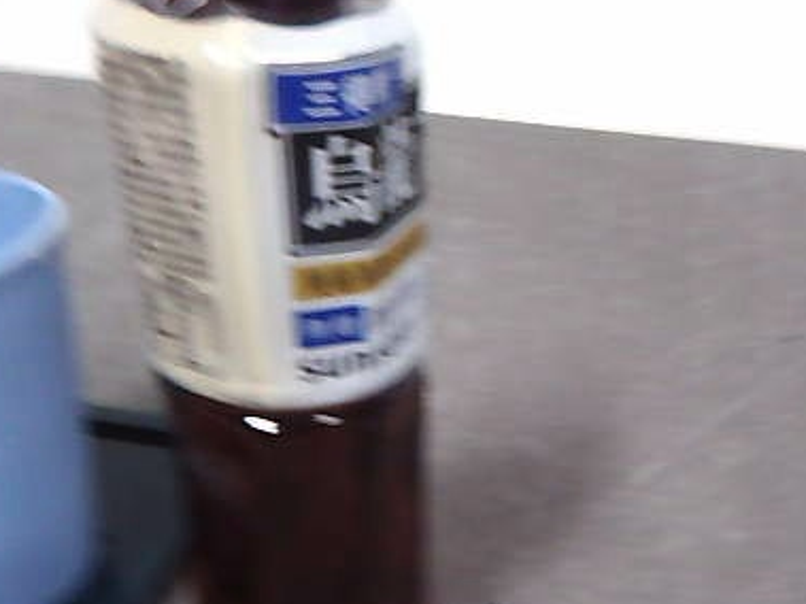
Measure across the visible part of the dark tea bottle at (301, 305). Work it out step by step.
Real size ≈ 6.2 cm
Endpoints: (149, 332), (421, 284)
Size in pixels = sqrt((421 - 149)^2 + (332 - 284)^2) = 276 px
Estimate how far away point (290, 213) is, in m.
0.19
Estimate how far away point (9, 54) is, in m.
0.71
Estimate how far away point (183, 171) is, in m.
0.19
